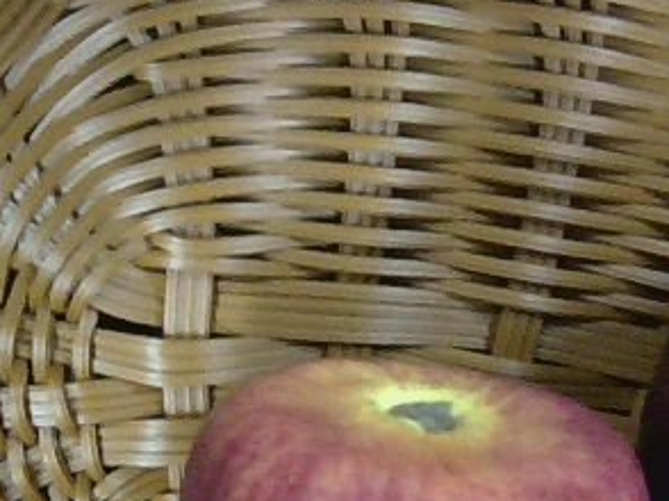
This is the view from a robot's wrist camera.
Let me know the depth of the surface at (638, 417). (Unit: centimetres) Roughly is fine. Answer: ~21 cm.
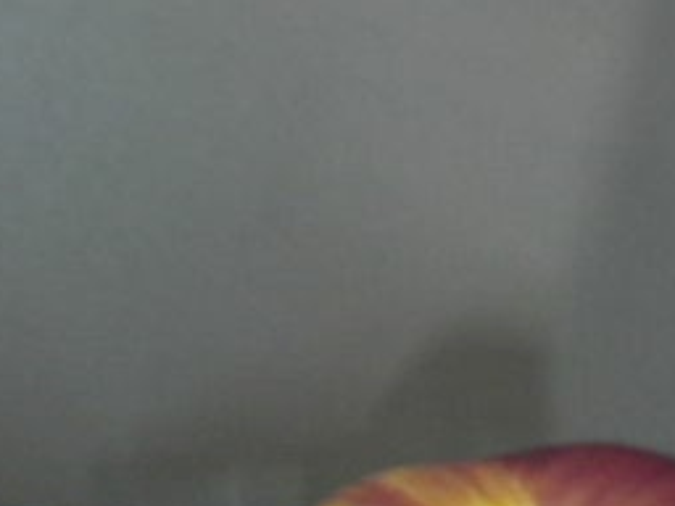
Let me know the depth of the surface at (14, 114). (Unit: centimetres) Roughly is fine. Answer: ~16 cm.
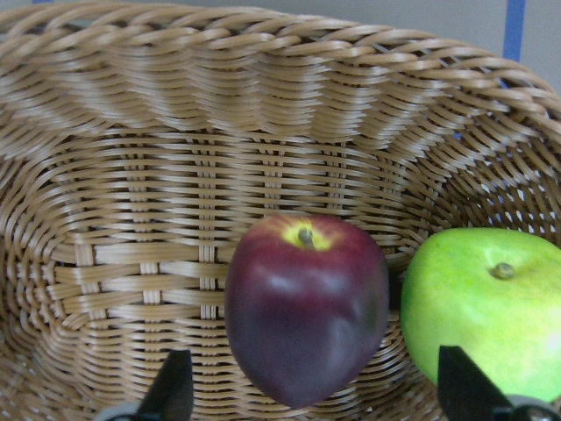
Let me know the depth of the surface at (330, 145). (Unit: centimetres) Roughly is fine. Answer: ~21 cm.
